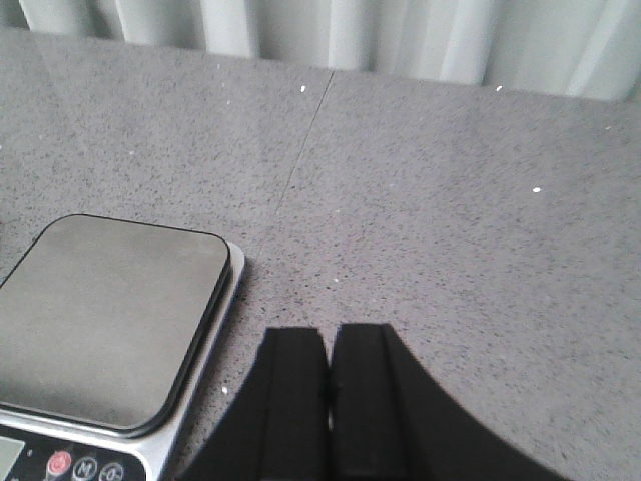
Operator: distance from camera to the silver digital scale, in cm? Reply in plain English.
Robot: Somewhere near 29.8 cm.
